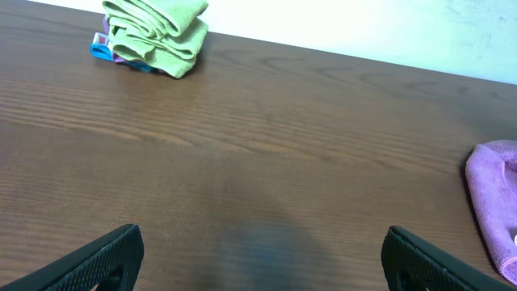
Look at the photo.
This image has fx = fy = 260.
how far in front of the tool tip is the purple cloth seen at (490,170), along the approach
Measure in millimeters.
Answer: Approx. 242 millimeters.
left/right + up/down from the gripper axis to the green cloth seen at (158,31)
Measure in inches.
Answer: Go 5.6 inches left and 2.2 inches up.
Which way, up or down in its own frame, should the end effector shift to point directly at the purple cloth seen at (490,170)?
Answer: Shift down.
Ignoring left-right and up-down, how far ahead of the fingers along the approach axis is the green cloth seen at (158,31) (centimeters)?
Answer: Something like 32.5 centimeters.
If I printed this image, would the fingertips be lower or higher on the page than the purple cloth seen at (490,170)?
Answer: The fingertips are lower in the image.
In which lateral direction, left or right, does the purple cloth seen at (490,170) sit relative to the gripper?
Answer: Easy: right.
